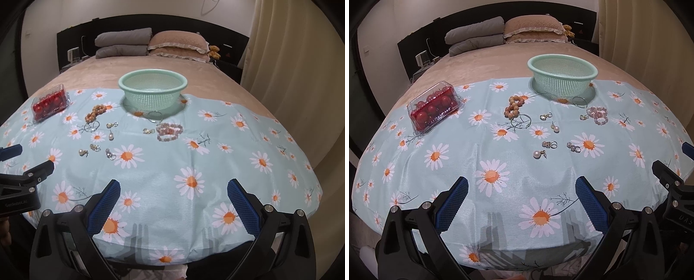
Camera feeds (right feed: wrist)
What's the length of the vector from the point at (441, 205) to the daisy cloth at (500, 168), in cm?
My estimate is 14.6 cm.
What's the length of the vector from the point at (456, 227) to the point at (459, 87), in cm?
My estimate is 43.3 cm.
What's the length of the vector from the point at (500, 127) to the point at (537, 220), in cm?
My estimate is 19.2 cm.
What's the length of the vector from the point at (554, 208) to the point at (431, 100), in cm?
My estimate is 36.9 cm.
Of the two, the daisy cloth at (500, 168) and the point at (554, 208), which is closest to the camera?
It's the point at (554, 208).
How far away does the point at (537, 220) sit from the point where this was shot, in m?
Its depth is about 0.163 m.
